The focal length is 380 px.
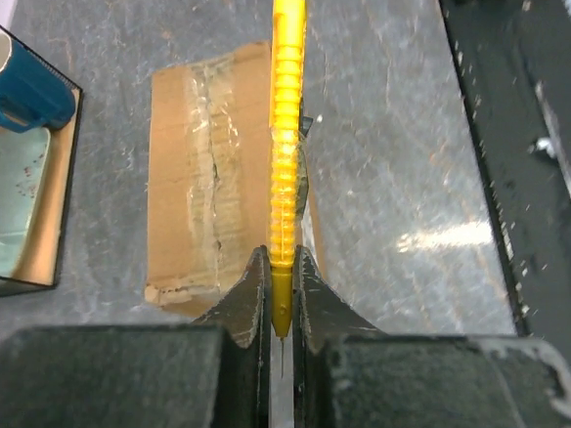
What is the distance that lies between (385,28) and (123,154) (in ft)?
1.199

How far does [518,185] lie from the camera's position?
13.69 inches

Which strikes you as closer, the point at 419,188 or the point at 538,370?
the point at 538,370

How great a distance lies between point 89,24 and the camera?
0.620m

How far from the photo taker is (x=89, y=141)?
532 mm

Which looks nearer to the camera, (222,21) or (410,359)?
(410,359)

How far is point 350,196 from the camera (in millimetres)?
394

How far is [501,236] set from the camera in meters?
0.341

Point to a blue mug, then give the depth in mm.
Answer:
(18, 90), 450 mm

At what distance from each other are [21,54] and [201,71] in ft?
0.909

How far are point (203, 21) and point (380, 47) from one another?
0.863ft

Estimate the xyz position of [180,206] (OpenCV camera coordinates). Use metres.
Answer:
(-0.078, -0.005, 0.284)

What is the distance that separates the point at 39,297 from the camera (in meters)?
0.469

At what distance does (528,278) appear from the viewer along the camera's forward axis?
1.058 feet

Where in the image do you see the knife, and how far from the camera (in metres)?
(288, 110), 0.114 metres

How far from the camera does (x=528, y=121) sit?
14.27 inches

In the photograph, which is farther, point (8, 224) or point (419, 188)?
point (8, 224)

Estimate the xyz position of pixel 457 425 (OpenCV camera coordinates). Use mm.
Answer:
(13, 16, 29)

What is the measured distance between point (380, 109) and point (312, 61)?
0.370ft
